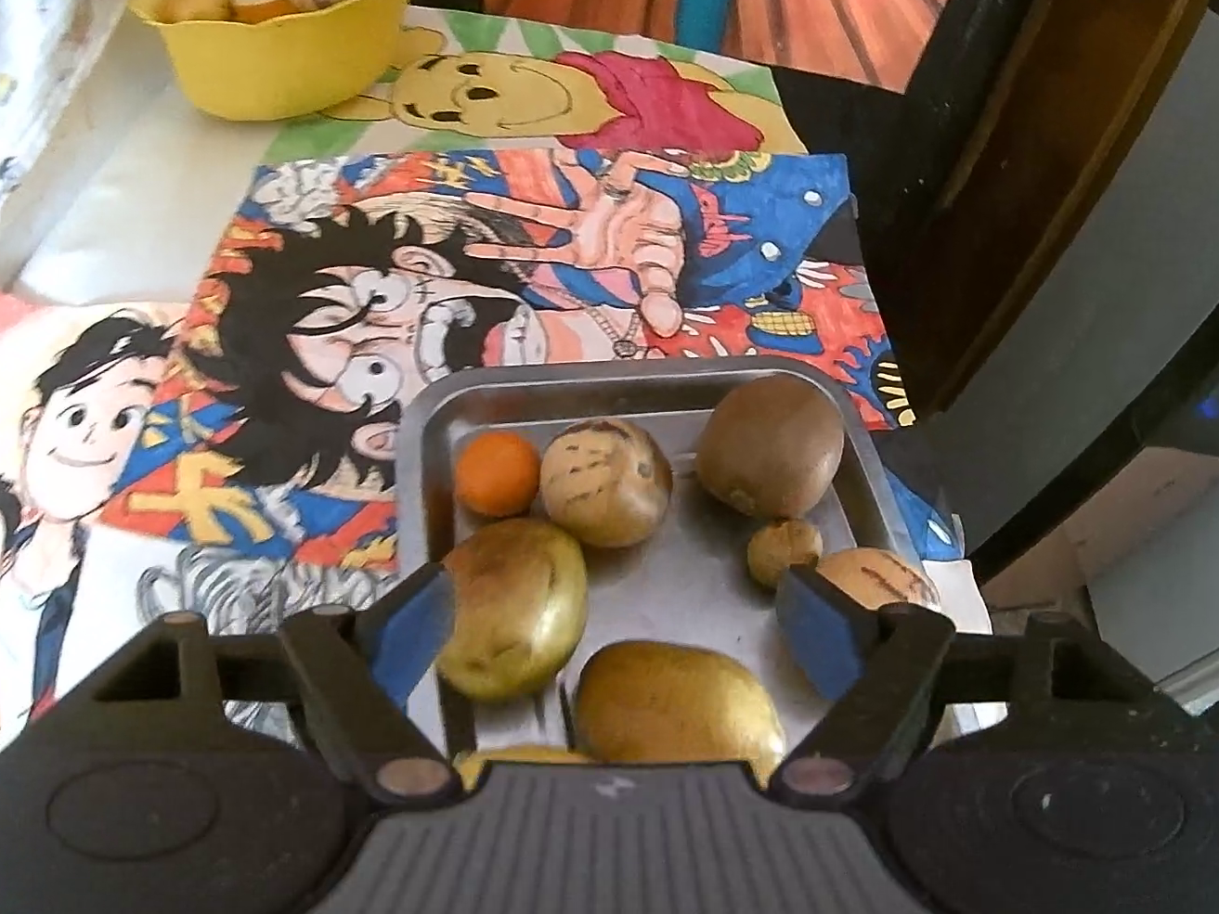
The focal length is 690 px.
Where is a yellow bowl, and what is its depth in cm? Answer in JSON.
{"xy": [286, 38], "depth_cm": 32.2}
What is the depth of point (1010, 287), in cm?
79.9
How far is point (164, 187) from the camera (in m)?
0.341
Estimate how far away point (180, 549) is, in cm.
21.3
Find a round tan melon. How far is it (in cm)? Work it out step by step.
Position in the image: (606, 495)
Edges: (540, 481), (672, 487)
Apparent span = sqrt((672 - 540)^2 + (487 - 481)^2) = 132 px
True span: about 4.8 cm
Depth = focal length * true span / apparent span = 690 * 4.8 / 132 = 25.1 cm
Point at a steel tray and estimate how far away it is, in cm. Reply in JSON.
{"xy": [434, 434], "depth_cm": 26.6}
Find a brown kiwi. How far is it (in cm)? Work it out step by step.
Position in the image: (770, 446)
Edges: (739, 512), (805, 380)
Apparent span = sqrt((805 - 739)^2 + (512 - 380)^2) = 148 px
True span: about 5.8 cm
Depth = focal length * true span / apparent span = 690 * 5.8 / 148 = 27.0 cm
